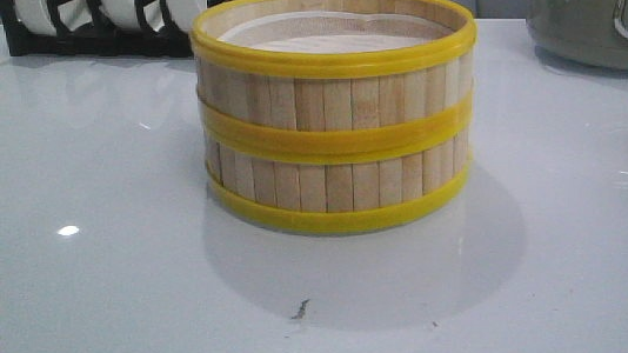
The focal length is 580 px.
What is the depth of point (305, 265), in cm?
37.7
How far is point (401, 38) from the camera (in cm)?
53.4
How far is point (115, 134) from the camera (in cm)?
56.0
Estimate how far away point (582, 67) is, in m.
0.709
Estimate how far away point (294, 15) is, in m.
0.546
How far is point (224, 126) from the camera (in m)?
0.399
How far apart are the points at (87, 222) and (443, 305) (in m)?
0.266
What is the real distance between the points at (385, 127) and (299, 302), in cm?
12.2
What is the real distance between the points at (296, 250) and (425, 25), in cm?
24.0
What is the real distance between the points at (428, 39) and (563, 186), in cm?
17.2
